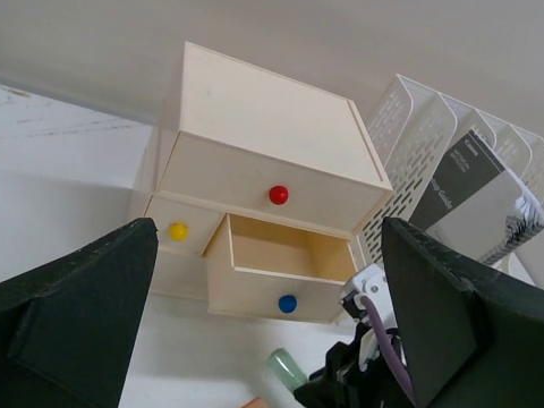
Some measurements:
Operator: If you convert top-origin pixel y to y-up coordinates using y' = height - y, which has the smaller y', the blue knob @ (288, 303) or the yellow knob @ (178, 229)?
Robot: The blue knob
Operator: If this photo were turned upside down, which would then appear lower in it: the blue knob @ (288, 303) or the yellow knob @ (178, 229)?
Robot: The yellow knob
